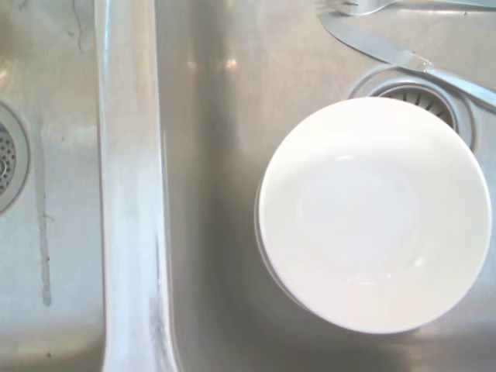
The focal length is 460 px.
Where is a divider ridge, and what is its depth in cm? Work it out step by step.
Pixel: (128, 187)
Opposite edges: (101, 186), (163, 185)
Span in the image = √((163 - 101)² + (186 - 185)²) = 62 px
Real span ≈ 2.8 cm
Distance from the camera = focal length × real span / span in the image = 460 × 2.8 / 62 = 20.8 cm
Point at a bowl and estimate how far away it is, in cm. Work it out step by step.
Pixel: (373, 213)
Opposite edges: (268, 165), (482, 265)
Span in the image = √((482 - 268)² + (265 - 165)²) = 236 px
Real span ≈ 15.4 cm
Distance from the camera = focal length × real span / span in the image = 460 × 15.4 / 236 = 30.0 cm
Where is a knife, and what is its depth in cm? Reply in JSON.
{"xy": [403, 56], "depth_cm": 42.9}
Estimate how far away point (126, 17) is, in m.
0.222
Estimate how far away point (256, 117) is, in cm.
42.6
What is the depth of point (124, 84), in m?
0.221
